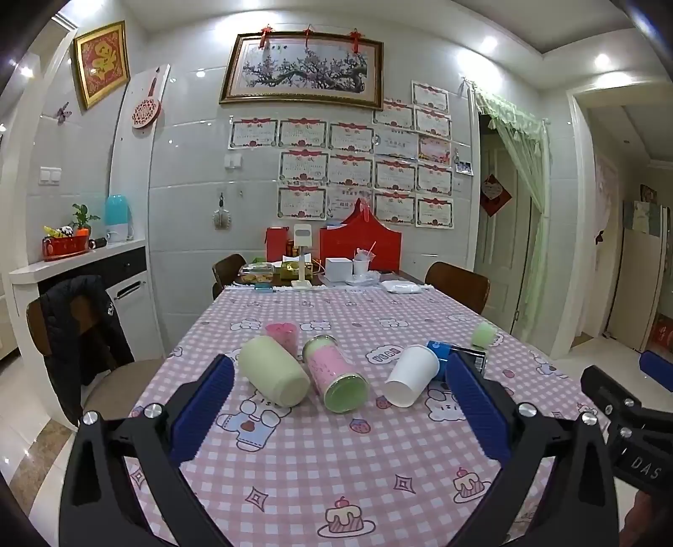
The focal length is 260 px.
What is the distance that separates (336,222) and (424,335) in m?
0.989

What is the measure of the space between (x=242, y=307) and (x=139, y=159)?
4.273ft

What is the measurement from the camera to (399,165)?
1.422 metres

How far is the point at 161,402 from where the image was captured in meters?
0.298

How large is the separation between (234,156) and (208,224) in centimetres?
41.4

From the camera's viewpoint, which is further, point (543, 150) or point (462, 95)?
point (543, 150)

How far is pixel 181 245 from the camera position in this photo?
51.94 inches

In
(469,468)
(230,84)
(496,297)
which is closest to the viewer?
(469,468)

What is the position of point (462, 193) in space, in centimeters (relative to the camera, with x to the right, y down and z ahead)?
(82.4, -58.7, 153.1)

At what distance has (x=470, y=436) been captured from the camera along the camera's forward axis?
10.99 inches

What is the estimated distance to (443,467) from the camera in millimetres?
233

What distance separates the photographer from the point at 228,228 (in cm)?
134.9

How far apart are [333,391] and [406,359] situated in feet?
0.424

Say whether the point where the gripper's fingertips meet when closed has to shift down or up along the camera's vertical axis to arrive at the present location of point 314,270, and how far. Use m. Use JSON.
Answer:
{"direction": "up", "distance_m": 0.089}

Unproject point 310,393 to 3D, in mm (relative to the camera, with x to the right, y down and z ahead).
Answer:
(-45, 177, 384)

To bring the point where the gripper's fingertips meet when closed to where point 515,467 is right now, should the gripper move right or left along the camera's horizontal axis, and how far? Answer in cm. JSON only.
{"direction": "right", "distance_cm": 4.6}

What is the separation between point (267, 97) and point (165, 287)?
1.297 m

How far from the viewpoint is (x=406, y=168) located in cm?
143.3

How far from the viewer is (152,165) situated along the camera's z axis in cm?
116.0

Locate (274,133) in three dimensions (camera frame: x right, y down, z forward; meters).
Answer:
(-0.362, -0.833, 1.261)

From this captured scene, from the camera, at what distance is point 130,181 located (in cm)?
111.8

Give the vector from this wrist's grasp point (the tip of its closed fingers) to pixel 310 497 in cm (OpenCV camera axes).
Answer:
(-3.0, 19.0, 6.8)

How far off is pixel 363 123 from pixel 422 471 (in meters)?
1.593

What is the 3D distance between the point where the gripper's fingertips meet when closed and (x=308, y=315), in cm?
58.0

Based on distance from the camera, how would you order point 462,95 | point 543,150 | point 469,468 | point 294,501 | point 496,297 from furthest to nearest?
point 496,297
point 543,150
point 462,95
point 469,468
point 294,501

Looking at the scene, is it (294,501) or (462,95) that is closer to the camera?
(294,501)

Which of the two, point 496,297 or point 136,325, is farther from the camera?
point 496,297
